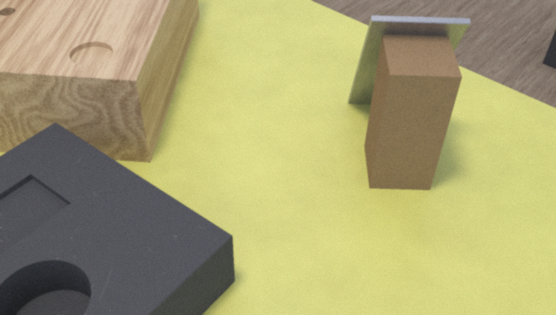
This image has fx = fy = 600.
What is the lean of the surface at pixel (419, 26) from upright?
27 degrees
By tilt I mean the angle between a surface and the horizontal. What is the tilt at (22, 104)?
90 degrees
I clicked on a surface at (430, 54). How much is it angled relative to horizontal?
0 degrees
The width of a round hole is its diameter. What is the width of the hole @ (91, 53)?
31 mm
